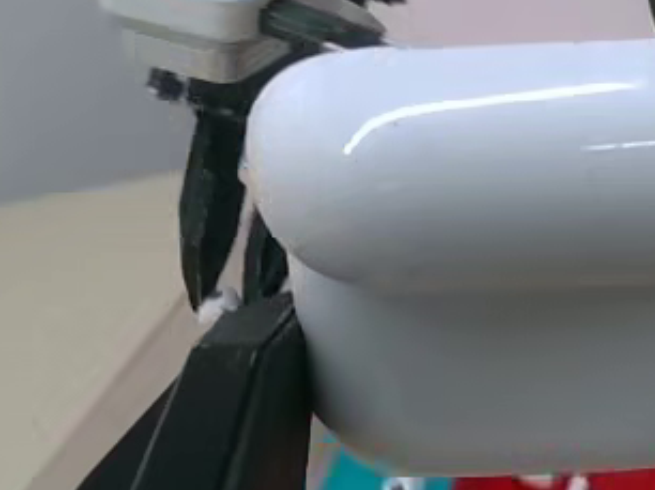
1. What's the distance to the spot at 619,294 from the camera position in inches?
3.1 inches
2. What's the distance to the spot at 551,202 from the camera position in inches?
2.7 inches
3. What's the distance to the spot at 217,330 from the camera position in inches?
3.5 inches
